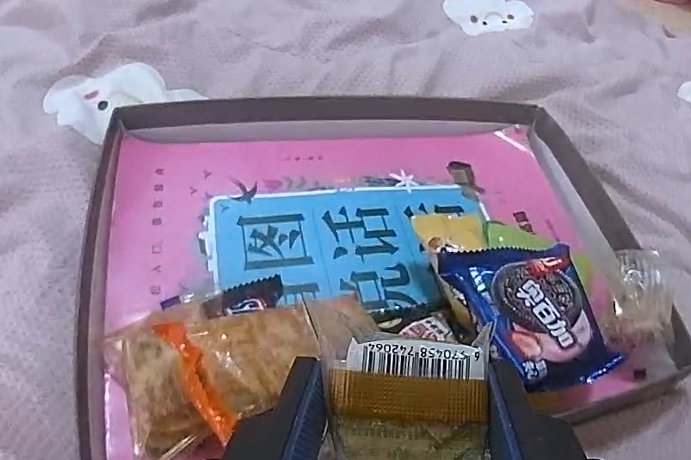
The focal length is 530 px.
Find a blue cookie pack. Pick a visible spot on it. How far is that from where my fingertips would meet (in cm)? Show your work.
Where the fingertips would meet: pixel (408, 374), depth ≈ 13.1 cm
Blue cookie pack: pixel (532, 297), depth ≈ 22.7 cm
Forward = object depth - fingertip depth = 22.7 - 13.1 = 9.6 cm
Right of the fingertips ≈ 5.4 cm
Down from the fingertips ≈ -0.8 cm
Straight-line distance = sqrt(forward^2 + right^2 + down^2) = sqrt(9.6^2 + 5.4^2 + (-0.8)^2) = 11.0 cm
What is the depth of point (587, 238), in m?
0.337
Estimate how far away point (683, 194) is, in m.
0.394
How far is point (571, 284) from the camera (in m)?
0.232
